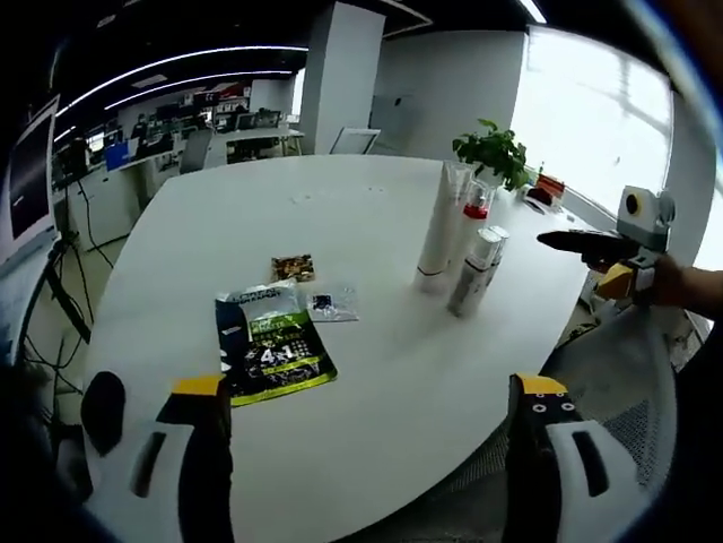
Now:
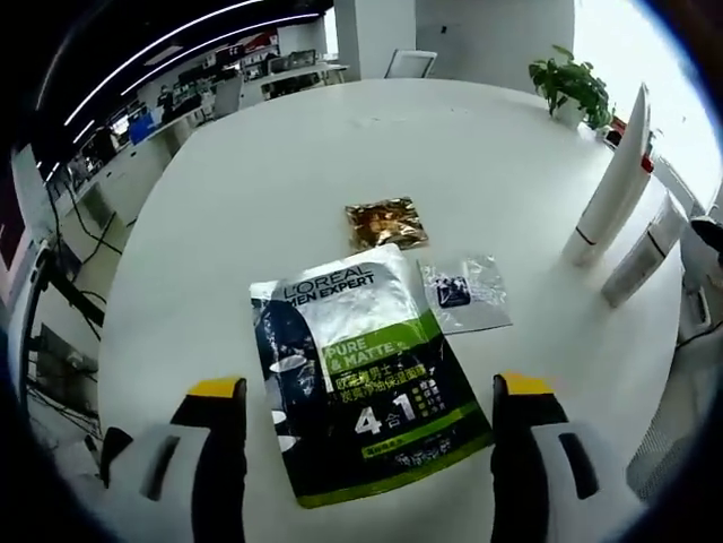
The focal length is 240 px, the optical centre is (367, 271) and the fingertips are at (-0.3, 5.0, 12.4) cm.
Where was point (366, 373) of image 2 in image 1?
[269, 334]
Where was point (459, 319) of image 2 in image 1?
[323, 315]
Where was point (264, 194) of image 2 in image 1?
[223, 244]
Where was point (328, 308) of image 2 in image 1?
[255, 305]
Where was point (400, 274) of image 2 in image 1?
[294, 293]
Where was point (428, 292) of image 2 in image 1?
[308, 302]
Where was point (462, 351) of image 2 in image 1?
[322, 330]
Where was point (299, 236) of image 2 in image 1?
[244, 271]
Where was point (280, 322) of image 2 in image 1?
[229, 312]
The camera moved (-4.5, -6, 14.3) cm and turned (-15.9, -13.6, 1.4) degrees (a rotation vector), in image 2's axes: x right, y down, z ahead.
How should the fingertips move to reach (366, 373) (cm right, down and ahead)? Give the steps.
Match in image 1: (269, 334)
Lens distortion: small
Without the rotation = (269, 334) rotated by (15.9, 13.6, -1.4) degrees = (334, 265)
Disparity in y = 265 − 373 = -108 px
Pixels from centre = 265 − 271 = -6 px
Depth = (focal length × move down − pixels from centre × move ahead) ÷ disparity = (240 × (-6) − (-6) × 14.3) ÷ (-108) = (-1440 − (-85.8)) ÷ (-108) = -1354.2 ÷ (-108) = 12.5 cm
Right of the camera ≈ -0.1 cm
Down from the camera ≈ 5.7 cm
Offset = (right, down, depth) − fingertips = (-0.1, 5.7, 12.5) − (-0.3, 5.0, 12.4) = (0.2, 0.7, 0.1) cm
Is that point where the fingertips would close? yes
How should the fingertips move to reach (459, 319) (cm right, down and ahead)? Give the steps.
Match in image 1: (323, 315)
Lens distortion: too large to triangulate
Depth by eye ≈ 15.0 cm
Right of the camera ≈ 6.2 cm
Down from the camera ≈ 3.2 cm
Offset = (right, down, depth) − fingertips = (6.2, 3.2, 15.0) − (-0.3, 5.0, 12.4) = (6.5, -1.8, 2.6) cm
Is that point where the fingertips would close? no
